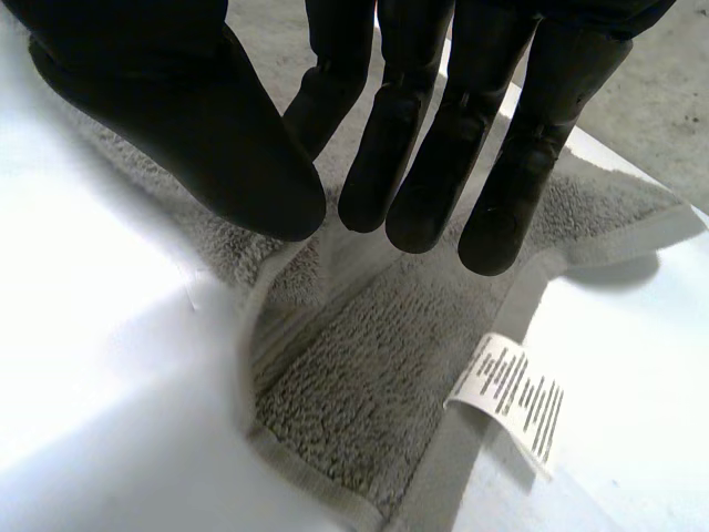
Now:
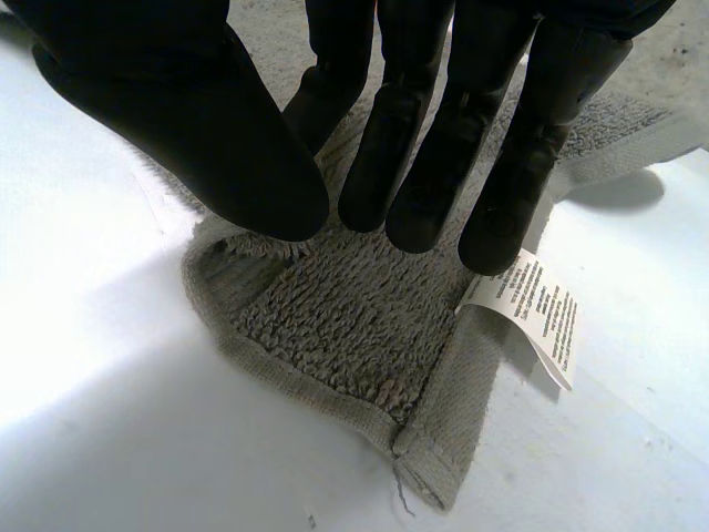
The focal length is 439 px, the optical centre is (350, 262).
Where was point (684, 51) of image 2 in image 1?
[695, 120]
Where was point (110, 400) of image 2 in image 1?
[146, 481]
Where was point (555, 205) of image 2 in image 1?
[549, 283]
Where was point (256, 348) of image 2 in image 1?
[270, 436]
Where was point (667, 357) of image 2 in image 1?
[635, 450]
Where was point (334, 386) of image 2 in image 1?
[332, 477]
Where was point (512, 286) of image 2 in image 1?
[496, 381]
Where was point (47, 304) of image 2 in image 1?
[97, 386]
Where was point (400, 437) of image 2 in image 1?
[384, 530]
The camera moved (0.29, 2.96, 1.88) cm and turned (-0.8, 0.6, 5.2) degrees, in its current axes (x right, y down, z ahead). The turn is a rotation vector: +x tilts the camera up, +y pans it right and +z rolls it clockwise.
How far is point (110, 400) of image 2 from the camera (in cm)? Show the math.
Match in image 1: (146, 481)
Lens distortion: small
With the camera's turn undone = (146, 481) rotated by (0.8, -0.6, -5.2) degrees = (162, 492)
Disparity in y = 492 − 400 = 92 px
Pixels from centre = 492 − 262 = 230 px
Depth = (focal length × move down − pixels from centre × move ahead) ÷ disparity = (439 × 2.96 − 230 × 1.88) ÷ 92 = (1299.44 − 432.4) ÷ 92 = 867.04 ÷ 92 = 9.4 cm
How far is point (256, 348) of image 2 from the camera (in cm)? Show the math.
Match in image 1: (270, 436)
Lens distortion: small
With the camera's turn undone = (270, 436) rotated by (0.8, -0.6, -5.2) degrees = (281, 436)
Disparity in y = 436 − 348 = 88 px
Pixels from centre = 436 − 262 = 174 px
Depth = (focal length × move down − pixels from centre × move ahead) ÷ disparity = (439 × 2.96 − 174 × 1.88) ÷ 88 = (1299.44 − 327.12) ÷ 88 = 972.32 ÷ 88 = 11.0 cm
